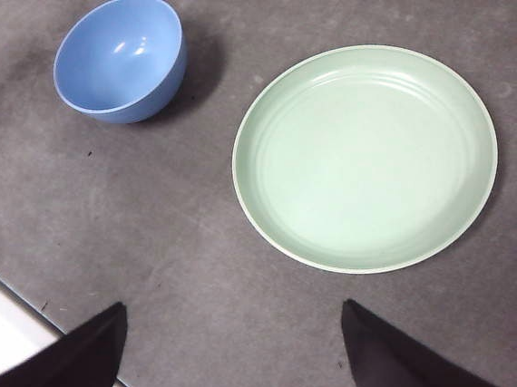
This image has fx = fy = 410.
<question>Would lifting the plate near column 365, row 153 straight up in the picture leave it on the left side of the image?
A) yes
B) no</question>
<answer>B) no</answer>
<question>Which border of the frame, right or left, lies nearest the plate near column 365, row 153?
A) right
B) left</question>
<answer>A) right</answer>
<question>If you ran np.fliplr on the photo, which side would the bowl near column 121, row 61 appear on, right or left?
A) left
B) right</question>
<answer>B) right</answer>
